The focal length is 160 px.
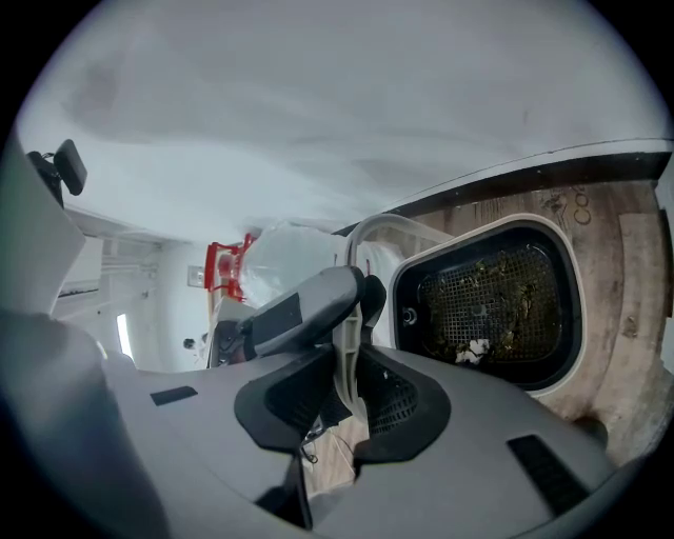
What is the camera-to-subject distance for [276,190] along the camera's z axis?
419 millimetres

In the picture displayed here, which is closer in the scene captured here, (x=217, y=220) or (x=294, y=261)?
(x=294, y=261)

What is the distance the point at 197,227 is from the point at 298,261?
1313 mm

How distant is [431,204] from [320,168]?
0.929ft

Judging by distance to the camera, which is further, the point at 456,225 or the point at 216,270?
the point at 456,225

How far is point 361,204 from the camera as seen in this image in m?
0.463

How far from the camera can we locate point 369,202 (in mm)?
440

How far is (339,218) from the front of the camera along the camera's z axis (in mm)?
615

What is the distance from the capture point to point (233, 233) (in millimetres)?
1150

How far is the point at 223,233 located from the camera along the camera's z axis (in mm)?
1192

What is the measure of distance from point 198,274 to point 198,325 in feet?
3.555

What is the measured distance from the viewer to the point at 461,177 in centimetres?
23.3

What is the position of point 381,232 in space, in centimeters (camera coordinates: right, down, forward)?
(15.3, -13.4, 58.9)

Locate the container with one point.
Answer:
(490, 304)

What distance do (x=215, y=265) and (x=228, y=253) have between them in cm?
5.2

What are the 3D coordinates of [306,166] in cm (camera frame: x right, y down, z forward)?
(-7.4, -21.4, 30.3)

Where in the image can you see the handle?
[348, 338]

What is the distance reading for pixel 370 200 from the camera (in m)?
0.428

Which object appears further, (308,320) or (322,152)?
(322,152)
